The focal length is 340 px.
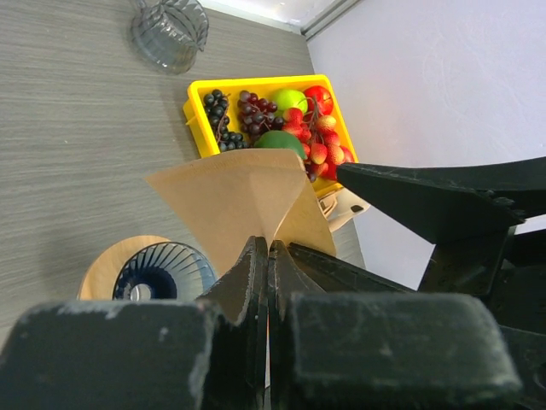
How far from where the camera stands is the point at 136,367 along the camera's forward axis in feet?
0.100

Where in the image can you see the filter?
(240,202)

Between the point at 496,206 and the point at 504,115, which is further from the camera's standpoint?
the point at 504,115

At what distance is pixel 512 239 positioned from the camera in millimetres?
162

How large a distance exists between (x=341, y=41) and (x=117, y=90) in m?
0.564

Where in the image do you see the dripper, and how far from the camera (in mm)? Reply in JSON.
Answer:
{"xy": [162, 272], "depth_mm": 340}

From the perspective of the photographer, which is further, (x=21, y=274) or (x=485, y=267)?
(x=21, y=274)

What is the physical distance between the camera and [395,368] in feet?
0.100

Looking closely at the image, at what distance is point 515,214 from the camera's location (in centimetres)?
15.1

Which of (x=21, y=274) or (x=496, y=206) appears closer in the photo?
(x=496, y=206)

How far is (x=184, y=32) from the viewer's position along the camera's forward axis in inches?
20.08

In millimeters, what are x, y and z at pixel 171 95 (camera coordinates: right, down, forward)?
(-170, -186, 558)

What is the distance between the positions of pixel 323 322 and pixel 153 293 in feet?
1.148

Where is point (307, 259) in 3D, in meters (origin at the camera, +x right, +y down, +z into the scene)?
(0.016, 0.025, 0.158)

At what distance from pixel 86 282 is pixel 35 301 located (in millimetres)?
147

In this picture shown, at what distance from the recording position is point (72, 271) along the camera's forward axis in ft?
1.357

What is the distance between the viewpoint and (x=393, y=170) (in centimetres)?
17.6

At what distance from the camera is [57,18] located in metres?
0.463

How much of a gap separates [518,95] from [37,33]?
0.764 m
